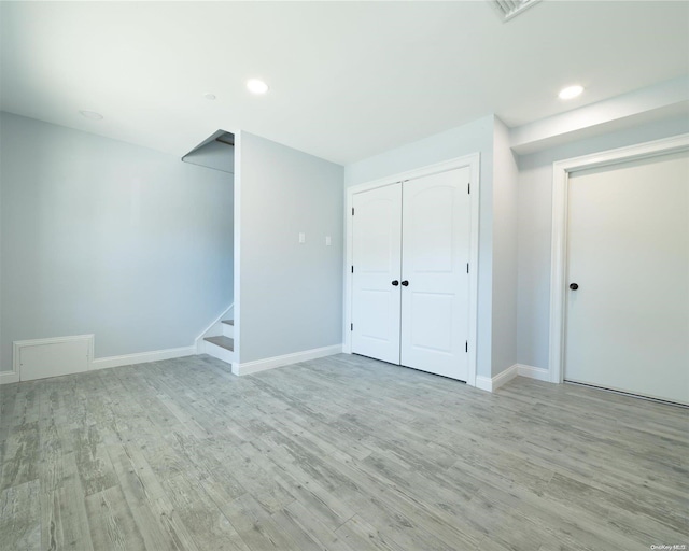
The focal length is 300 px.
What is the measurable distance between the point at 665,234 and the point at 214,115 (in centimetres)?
398

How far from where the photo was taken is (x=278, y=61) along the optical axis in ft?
6.68

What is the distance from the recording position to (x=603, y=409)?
2348 mm

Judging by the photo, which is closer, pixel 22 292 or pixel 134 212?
pixel 22 292

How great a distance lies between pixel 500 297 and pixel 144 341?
388 cm

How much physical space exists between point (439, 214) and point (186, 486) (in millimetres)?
2860

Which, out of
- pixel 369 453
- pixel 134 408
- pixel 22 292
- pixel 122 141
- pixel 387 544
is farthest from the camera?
pixel 122 141

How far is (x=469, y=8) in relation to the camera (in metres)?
1.62

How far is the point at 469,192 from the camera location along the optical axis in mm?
2818

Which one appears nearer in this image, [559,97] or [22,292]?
[559,97]

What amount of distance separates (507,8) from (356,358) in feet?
10.9

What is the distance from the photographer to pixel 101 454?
67.5 inches

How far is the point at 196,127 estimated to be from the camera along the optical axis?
3.01m

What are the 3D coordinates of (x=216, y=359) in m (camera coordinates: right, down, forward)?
(-1.54, 1.02, 3.67)

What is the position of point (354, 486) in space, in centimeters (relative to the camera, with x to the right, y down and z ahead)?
(5, 102, 147)

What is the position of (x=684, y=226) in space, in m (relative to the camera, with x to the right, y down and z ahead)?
(2.69, -0.39, 2.41)

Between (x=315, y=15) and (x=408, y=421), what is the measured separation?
2.57 meters

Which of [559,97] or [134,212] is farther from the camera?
[134,212]

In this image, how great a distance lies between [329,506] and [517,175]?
3259 mm

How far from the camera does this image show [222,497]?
1.39m

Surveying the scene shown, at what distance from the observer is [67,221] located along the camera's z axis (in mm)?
3086

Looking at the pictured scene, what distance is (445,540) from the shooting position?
1.17m

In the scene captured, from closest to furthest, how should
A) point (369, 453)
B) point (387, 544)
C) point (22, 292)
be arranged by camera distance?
point (387, 544) → point (369, 453) → point (22, 292)
